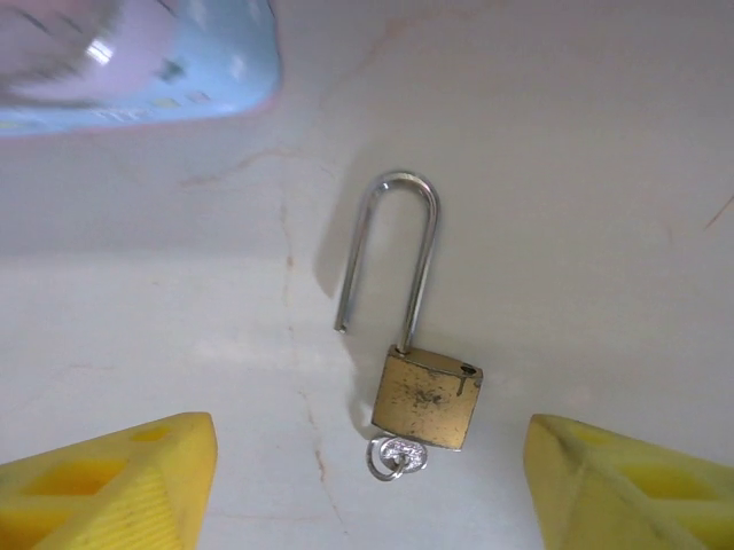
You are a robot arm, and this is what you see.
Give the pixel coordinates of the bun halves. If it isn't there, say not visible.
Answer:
not visible
